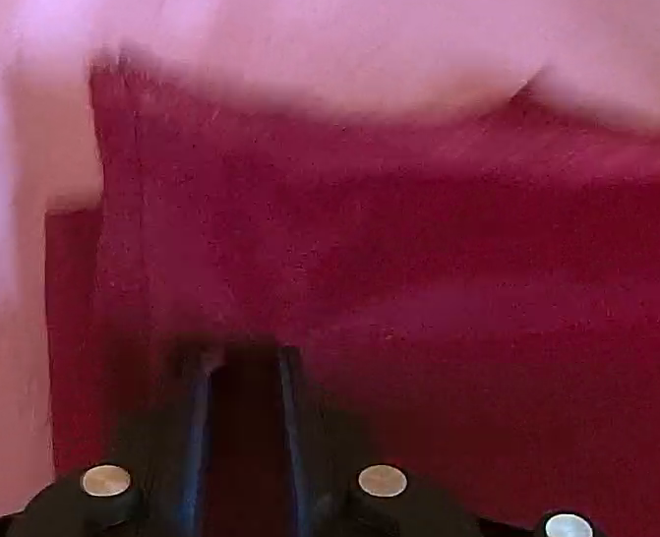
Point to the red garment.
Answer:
(540, 309)

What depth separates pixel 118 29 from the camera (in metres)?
0.213

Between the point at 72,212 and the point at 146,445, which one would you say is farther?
the point at 72,212

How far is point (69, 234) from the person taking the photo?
0.506 ft

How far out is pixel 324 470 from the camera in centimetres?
8.5

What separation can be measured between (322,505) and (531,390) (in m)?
0.093

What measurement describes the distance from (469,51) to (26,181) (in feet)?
0.660

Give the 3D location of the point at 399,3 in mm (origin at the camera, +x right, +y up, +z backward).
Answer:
(37, 128, -275)

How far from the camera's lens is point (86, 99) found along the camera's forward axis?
0.185 meters

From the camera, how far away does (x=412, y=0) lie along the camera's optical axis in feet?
0.914

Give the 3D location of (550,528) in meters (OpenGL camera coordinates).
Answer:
(0.030, -0.035, -0.072)

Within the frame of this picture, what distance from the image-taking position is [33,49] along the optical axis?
0.197 metres

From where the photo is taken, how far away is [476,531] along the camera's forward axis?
0.240 feet

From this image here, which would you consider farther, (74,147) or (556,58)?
(556,58)

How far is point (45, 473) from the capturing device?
0.397ft

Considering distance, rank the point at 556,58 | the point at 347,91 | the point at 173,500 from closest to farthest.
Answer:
the point at 173,500 → the point at 347,91 → the point at 556,58

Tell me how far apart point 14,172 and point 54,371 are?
69 mm

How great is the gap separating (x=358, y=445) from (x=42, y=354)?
88mm
